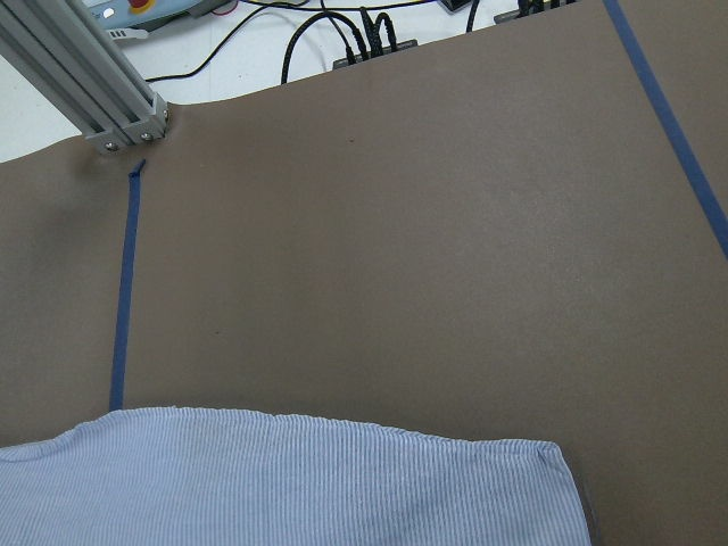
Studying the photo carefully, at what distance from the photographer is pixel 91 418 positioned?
0.354 meters

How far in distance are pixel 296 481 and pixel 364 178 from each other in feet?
0.696

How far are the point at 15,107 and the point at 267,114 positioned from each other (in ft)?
1.540

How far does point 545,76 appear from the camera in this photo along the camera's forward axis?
1.282 feet

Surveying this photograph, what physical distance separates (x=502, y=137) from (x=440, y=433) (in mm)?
211

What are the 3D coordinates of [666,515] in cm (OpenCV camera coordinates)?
(14.8, 12.1, 25.9)

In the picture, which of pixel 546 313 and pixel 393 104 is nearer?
pixel 546 313

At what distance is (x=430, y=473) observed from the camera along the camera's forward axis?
0.940 ft

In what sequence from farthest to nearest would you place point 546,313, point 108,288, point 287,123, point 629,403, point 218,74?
point 218,74 → point 287,123 → point 108,288 → point 546,313 → point 629,403

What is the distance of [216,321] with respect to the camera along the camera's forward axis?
363 millimetres

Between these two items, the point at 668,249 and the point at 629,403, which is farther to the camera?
the point at 668,249

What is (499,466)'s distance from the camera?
27.9cm

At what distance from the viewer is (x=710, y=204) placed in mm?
321

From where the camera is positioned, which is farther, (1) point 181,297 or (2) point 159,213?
(2) point 159,213

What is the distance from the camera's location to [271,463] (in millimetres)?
308

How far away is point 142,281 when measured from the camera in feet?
1.288

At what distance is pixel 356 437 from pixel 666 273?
0.674ft

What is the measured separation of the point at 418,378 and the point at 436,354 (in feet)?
0.060

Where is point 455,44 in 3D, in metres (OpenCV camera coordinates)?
(0.073, -0.183, 0.425)

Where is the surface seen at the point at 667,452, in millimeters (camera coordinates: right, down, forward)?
(155, 93, 270)

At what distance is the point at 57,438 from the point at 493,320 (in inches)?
11.68

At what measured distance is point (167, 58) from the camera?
66.8 cm

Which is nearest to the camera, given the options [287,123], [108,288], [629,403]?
[629,403]
